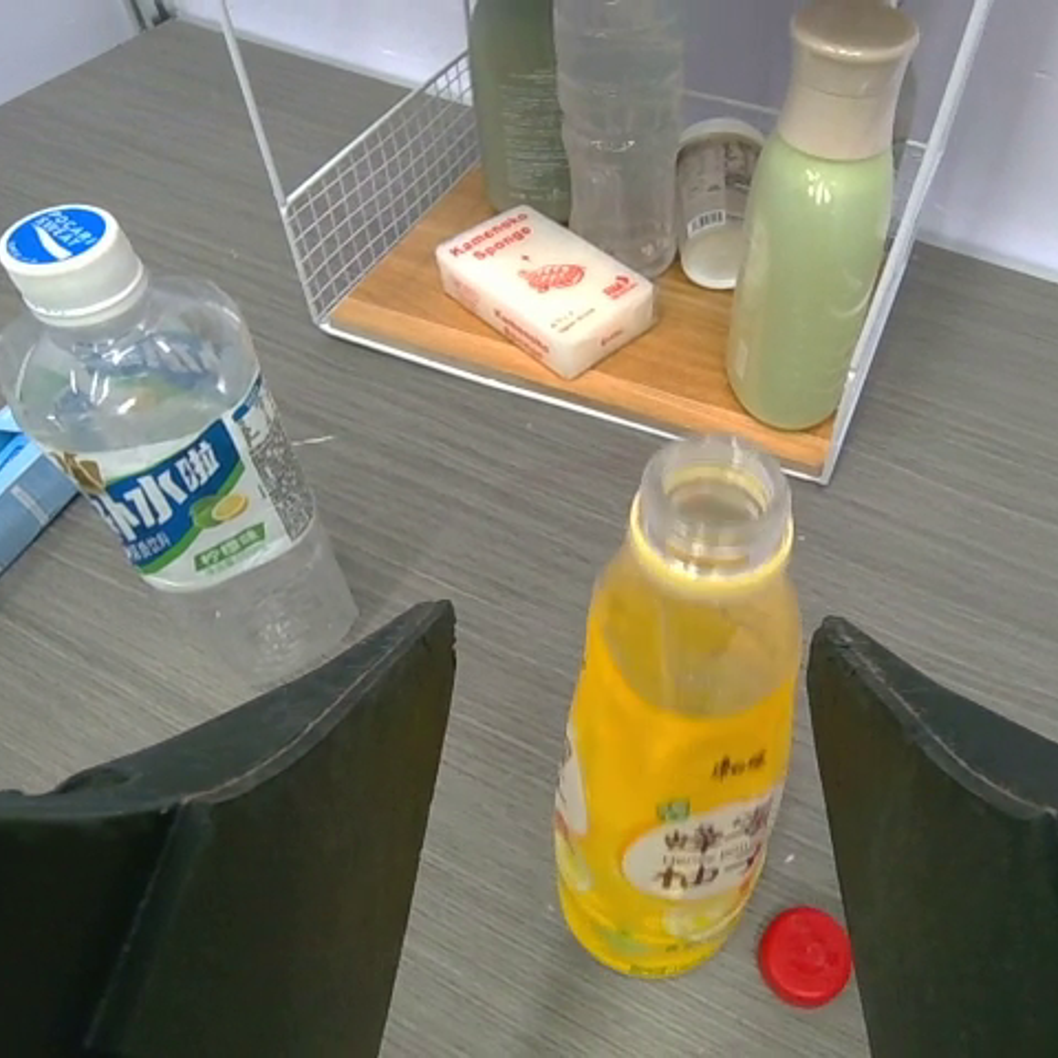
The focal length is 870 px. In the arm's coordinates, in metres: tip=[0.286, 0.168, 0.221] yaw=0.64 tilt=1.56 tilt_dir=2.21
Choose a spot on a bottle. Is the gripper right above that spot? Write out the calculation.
Bottle: pixel (126, 369)
Going straight down, the gripper lands at: (626, 761)
Offset right in the picture: about -0.141 m
Offset up in the picture: about 0.105 m
Picture right, in the arm's axes = (cos(yaw), sin(yaw)) = (cos(0.64), sin(0.64)) = (0.802, 0.597)
Picture up, in the arm's axes = (-sin(yaw), cos(yaw)) = (-0.597, 0.802)
Move = offset right * picture right + offset up * picture up = -0.141 * (0.802, 0.597) + 0.105 * (-0.597, 0.802) = (-0.176, 0.000) m
Target = tip + move = (0.286, 0.168) + (-0.176, 0.000) = (0.110, 0.168) m
Distance to move = sqrt((-0.176)^2 + 0.000^2) = 0.176 m
Lined up (within 0.02 m)? 0.176 >= 0.02, so no
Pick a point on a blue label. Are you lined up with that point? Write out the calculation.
Blue label: pixel (54, 236)
Going straight down, the gripper lands at: (626, 761)
Offset right in the picture: about -0.152 m
Offset up in the picture: about 0.121 m
Picture right, in the arm's axes = (cos(yaw), sin(yaw)) = (cos(0.64), sin(0.64)) = (0.802, 0.597)
Picture up, in the arm's axes = (-sin(yaw), cos(yaw)) = (-0.597, 0.802)
Move = offset right * picture right + offset up * picture up = -0.152 * (0.802, 0.597) + 0.121 * (-0.597, 0.802) = (-0.194, 0.006) m
Target = tip + move = (0.286, 0.168) + (-0.194, 0.006) = (0.092, 0.174) m
Distance to move = sqrt((-0.194)^2 + 0.006^2) = 0.194 m
Lined up (within 0.02 m)? 0.194 >= 0.02, so no
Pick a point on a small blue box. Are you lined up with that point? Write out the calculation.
Small blue box: pixel (5, 501)
Going straight down, the gripper lands at: (626, 761)
Offset right in the picture: about -0.282 m
Offset up in the picture: about 0.172 m
Picture right, in the arm's axes = (cos(yaw), sin(yaw)) = (cos(0.64), sin(0.64)) = (0.802, 0.597)
Picture up, in the arm's axes = (-sin(yaw), cos(yaw)) = (-0.597, 0.802)
Move = offset right * picture right + offset up * picture up = -0.282 * (0.802, 0.597) + 0.172 * (-0.597, 0.802) = (-0.329, -0.030) m
Target = tip + move = (0.286, 0.168) + (-0.329, -0.030) = (-0.043, 0.138) m
Distance to move = sqrt((-0.329)^2 + (-0.030)^2) = 0.330 m
Lined up (within 0.02 m)? 0.330 >= 0.02, so no
